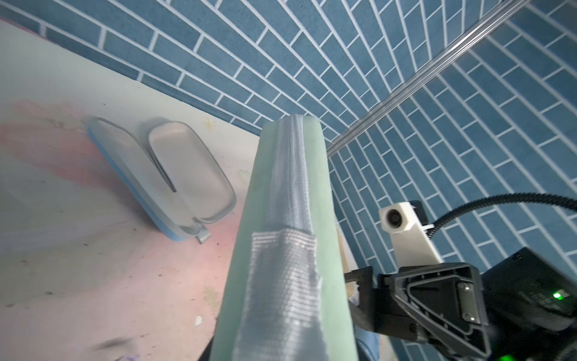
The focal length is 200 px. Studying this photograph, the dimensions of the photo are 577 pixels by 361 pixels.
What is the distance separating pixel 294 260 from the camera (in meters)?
0.070

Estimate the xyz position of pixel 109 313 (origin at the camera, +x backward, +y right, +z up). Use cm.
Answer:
(-20.6, -17.7, -11.5)

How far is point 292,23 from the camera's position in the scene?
0.398 meters

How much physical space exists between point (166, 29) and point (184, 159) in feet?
0.675

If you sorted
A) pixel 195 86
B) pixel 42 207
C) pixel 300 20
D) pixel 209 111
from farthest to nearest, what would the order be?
pixel 209 111 > pixel 195 86 > pixel 300 20 > pixel 42 207

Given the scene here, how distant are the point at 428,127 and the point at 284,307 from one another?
29.84 inches

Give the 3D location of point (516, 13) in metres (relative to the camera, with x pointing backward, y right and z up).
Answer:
(-0.522, 0.599, 0.431)

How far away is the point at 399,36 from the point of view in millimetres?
500

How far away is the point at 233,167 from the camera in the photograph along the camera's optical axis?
0.442m

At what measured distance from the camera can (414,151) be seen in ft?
2.121

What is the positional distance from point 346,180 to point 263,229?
75.7 cm

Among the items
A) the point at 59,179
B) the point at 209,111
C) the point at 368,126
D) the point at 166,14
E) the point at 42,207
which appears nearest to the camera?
the point at 42,207

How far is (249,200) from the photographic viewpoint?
0.322 feet

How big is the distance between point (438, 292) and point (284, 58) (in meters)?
0.474

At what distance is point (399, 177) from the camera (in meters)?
0.670

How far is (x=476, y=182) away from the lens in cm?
54.2

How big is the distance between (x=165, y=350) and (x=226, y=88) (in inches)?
18.03

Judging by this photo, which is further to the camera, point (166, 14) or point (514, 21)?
point (514, 21)

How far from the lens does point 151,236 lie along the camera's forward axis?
267 millimetres

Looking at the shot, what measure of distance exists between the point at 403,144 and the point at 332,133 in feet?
0.789

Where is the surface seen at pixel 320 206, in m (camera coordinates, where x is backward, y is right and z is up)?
(-0.089, 0.017, -0.006)

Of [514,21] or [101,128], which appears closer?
[101,128]

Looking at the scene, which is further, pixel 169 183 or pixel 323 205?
pixel 169 183
